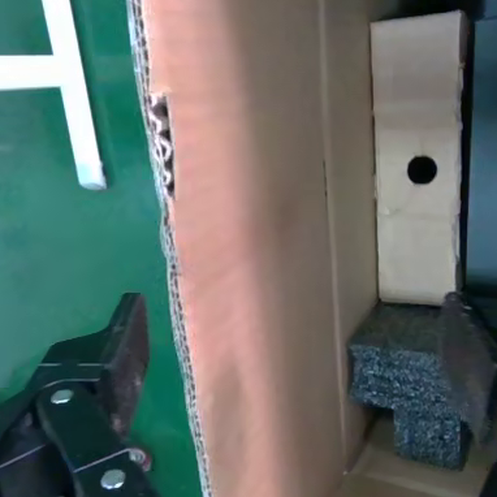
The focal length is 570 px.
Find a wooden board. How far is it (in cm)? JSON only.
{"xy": [419, 46], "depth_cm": 32.0}
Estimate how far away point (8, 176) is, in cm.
136.6
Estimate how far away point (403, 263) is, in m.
0.378
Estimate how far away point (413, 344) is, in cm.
34.3
